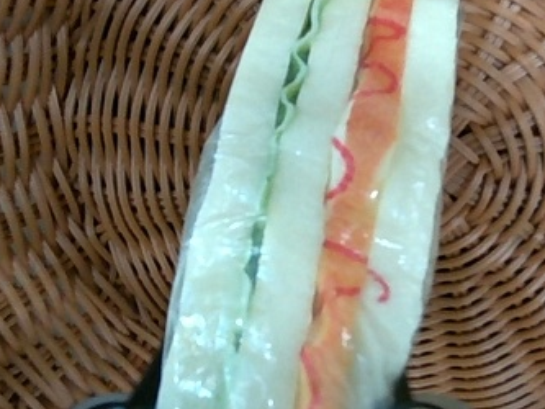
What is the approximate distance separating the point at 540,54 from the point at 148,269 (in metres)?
0.144

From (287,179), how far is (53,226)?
11.1cm

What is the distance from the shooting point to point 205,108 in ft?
0.642

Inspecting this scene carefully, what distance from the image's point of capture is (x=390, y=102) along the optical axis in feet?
0.453

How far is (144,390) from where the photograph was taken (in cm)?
13.4

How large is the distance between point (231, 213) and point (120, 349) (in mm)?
115

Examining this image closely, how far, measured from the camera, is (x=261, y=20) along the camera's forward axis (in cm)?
15.1

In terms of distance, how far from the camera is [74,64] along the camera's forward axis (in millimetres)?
200

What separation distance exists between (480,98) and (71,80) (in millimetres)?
127

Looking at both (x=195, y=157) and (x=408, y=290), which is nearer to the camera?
(x=408, y=290)

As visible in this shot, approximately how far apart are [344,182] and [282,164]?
14mm

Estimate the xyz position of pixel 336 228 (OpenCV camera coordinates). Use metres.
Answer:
(0.013, 0.005, 0.129)

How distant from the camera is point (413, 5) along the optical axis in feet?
0.482

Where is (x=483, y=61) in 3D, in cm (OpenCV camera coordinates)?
(6.1, -4.2, 17.7)

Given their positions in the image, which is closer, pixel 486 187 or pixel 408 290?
pixel 408 290

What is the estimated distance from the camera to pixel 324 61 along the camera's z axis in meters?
0.143

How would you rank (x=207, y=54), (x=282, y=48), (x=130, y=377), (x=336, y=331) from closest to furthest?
(x=336, y=331)
(x=282, y=48)
(x=207, y=54)
(x=130, y=377)

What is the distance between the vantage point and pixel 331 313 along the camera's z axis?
0.123 meters

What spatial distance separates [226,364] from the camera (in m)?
0.123

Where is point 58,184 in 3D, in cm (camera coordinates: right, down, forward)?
(-7.0, -0.7, 21.5)

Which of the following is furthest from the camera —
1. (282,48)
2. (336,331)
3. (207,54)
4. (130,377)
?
(130,377)

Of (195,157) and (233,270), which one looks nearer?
(233,270)

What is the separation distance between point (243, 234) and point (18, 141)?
10.3 cm
